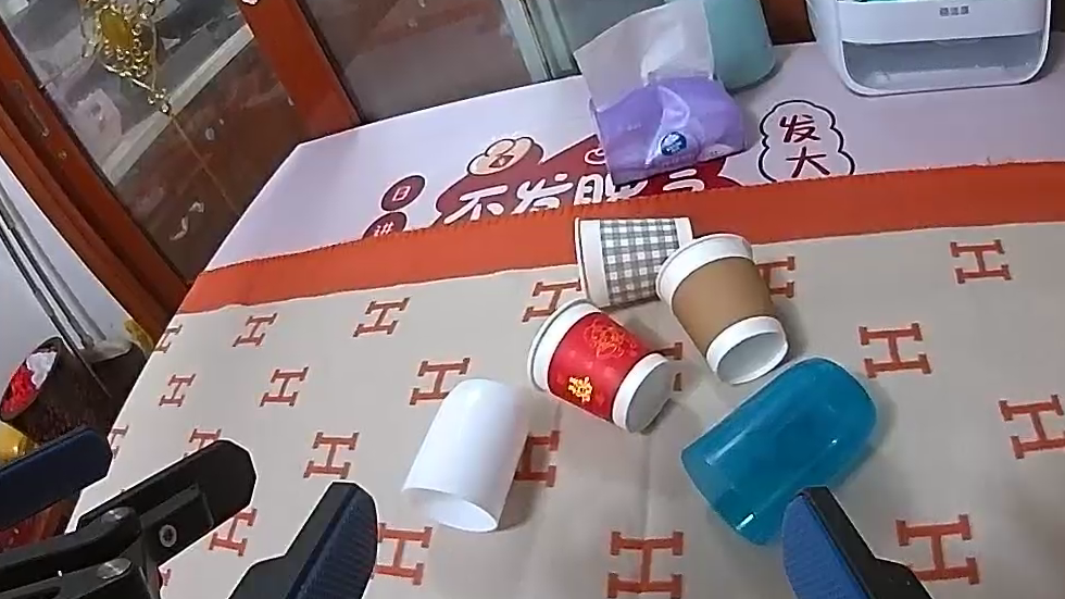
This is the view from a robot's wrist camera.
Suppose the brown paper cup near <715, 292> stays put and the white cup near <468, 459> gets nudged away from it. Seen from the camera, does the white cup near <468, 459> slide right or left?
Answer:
left
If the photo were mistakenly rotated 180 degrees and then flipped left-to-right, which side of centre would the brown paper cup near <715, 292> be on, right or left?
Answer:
right
